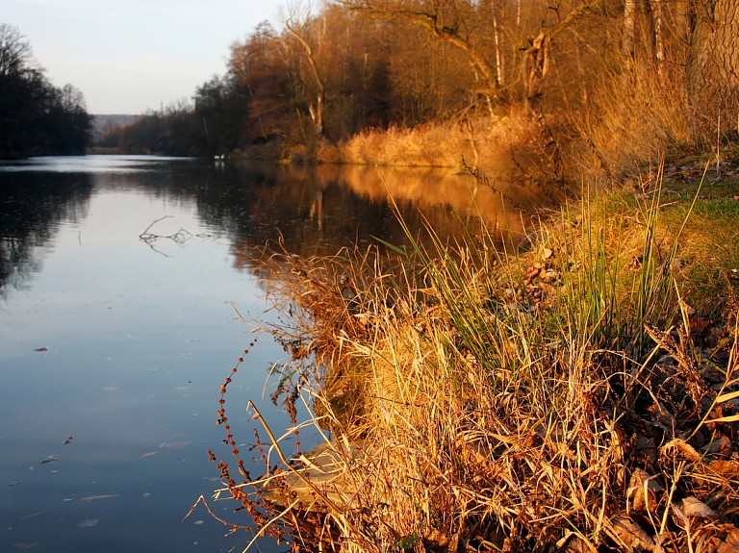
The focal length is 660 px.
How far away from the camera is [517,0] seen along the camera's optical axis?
830 inches

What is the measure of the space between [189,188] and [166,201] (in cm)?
414

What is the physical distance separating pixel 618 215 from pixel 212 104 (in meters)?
51.9

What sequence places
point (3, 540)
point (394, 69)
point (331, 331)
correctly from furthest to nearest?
1. point (394, 69)
2. point (331, 331)
3. point (3, 540)

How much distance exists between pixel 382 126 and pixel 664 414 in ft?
125

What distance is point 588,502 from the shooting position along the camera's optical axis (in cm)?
234

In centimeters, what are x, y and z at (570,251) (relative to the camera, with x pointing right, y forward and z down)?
(155, 512, -19)

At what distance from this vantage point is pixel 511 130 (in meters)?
17.2

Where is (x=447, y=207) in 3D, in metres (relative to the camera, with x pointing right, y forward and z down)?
(1.75, 14.73, -1.55)

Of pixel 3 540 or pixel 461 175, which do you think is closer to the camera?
pixel 3 540

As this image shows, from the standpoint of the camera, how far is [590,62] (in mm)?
17234

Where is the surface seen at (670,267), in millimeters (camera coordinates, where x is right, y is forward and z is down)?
(1568, 3445, -45)

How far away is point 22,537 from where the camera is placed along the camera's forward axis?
9.81ft

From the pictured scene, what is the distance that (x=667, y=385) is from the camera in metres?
2.92

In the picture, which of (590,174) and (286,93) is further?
(286,93)

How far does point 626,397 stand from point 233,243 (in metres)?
8.73

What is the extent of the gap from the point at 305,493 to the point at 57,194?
18.7m

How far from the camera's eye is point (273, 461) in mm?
3650

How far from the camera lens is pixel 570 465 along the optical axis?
2350 millimetres

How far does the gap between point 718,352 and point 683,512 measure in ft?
4.13

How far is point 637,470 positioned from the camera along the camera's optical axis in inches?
93.2

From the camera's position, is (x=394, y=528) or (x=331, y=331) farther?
(x=331, y=331)

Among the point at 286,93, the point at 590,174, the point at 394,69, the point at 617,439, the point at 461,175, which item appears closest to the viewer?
the point at 617,439
